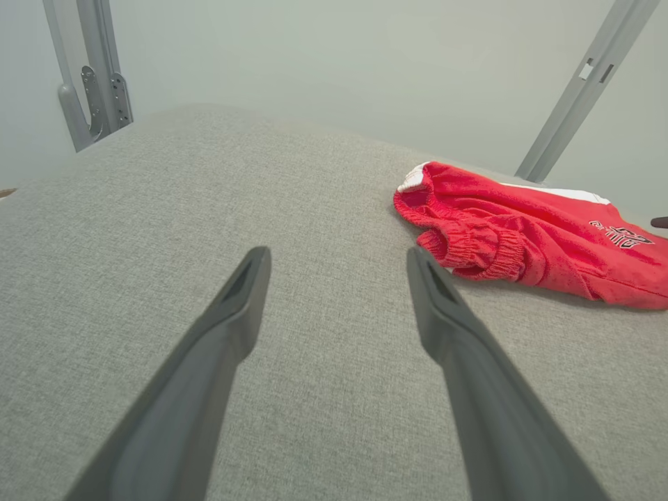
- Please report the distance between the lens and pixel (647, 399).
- about 22.5 centimeters
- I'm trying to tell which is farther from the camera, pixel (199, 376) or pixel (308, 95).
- pixel (308, 95)
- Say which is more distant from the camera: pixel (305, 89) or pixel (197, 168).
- pixel (305, 89)
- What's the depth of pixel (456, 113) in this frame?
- about 69.7 centimeters
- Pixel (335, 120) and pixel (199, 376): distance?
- about 75.5 centimeters
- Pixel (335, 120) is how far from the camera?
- about 75.1 centimeters
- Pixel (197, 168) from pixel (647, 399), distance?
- about 40.6 centimeters
